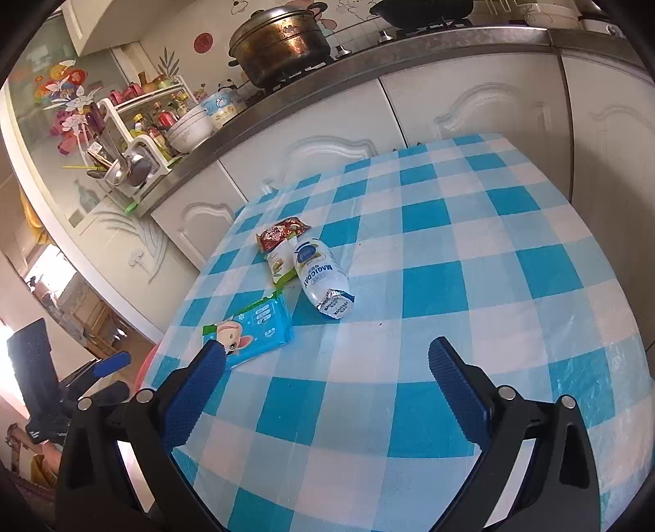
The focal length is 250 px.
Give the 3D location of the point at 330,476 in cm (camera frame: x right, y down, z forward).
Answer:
(0.1, 14.1, 13.0)

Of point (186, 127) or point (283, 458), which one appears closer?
point (283, 458)

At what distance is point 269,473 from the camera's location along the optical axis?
5.69 inches

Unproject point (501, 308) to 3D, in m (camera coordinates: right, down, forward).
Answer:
(0.134, 0.030, 0.162)

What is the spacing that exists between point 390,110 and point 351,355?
43.8cm

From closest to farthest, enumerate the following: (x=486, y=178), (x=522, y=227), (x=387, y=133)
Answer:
(x=522, y=227), (x=486, y=178), (x=387, y=133)

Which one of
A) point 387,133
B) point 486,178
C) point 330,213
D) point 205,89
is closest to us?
point 486,178

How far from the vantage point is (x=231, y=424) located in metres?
0.190

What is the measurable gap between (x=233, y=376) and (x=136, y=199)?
2.551 feet

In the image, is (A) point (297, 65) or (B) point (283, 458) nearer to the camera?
(B) point (283, 458)

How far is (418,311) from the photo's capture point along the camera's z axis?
0.198m

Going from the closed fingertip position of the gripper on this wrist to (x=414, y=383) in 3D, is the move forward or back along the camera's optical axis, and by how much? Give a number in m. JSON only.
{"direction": "forward", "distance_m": 0.029}

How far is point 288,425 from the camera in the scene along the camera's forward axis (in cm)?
17.2

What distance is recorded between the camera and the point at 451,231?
241 mm

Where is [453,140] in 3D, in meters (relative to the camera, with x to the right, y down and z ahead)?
(0.235, -0.246, 0.388)

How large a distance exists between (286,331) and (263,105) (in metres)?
0.427

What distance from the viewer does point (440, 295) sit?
0.198 m

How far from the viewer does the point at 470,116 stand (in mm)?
364

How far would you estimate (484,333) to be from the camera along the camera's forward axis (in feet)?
0.513

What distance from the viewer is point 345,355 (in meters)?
0.199

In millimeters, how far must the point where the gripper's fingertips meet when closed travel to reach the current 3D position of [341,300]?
83

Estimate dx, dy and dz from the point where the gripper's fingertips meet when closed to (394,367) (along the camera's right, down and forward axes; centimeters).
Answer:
(4.7, 3.5, 4.5)

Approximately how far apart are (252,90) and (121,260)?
83.6 centimetres

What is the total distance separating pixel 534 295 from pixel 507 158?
10.10 inches

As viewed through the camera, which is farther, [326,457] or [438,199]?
[438,199]

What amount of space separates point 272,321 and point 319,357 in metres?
0.065

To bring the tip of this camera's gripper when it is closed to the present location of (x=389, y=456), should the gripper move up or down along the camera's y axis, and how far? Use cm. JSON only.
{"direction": "down", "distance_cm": 8.3}
